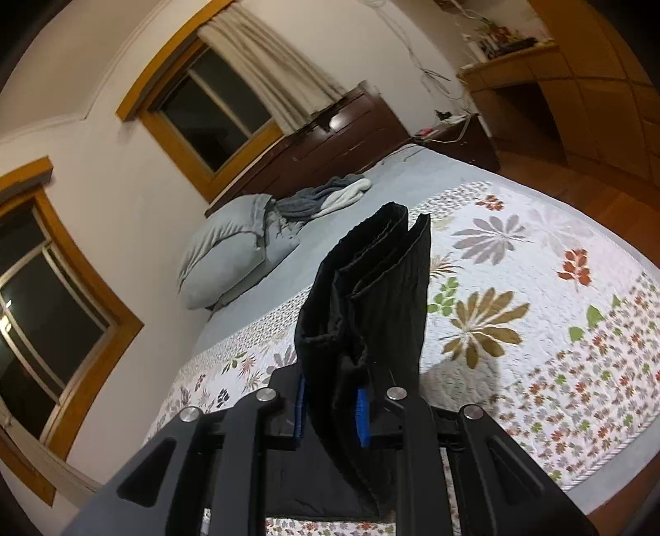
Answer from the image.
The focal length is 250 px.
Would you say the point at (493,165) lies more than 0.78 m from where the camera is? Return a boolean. true
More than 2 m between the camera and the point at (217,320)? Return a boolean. false
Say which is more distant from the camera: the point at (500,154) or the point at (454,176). the point at (500,154)
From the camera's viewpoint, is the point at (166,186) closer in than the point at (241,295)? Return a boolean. false
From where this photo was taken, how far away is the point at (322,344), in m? 0.1 m
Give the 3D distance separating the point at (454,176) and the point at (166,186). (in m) 2.3 m
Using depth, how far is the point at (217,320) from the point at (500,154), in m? 2.4 m
